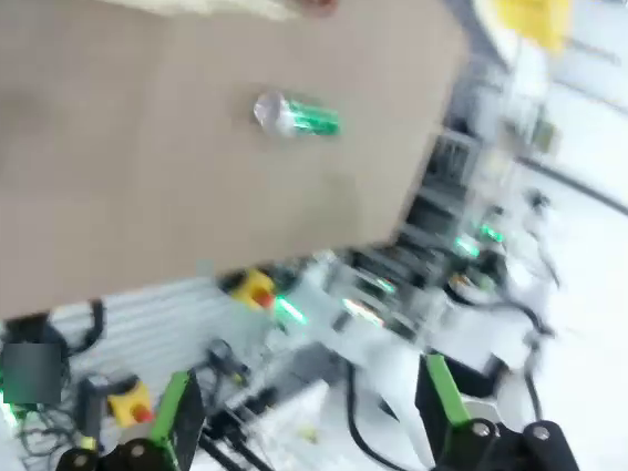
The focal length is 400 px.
The estimated depth of the green can from the camera is 48.0 cm.
The width of the green can is 4.8 cm.
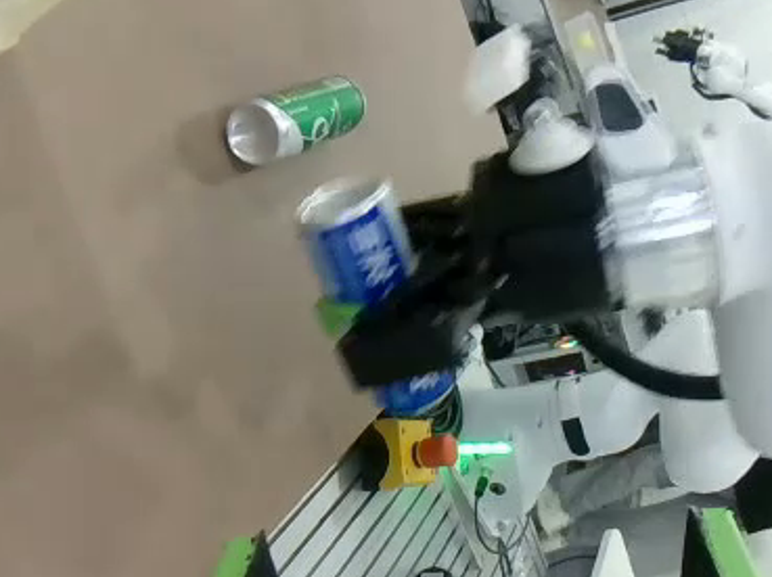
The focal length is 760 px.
The estimated depth of the green can @ <293, 122> from the camera is 51.6 cm.
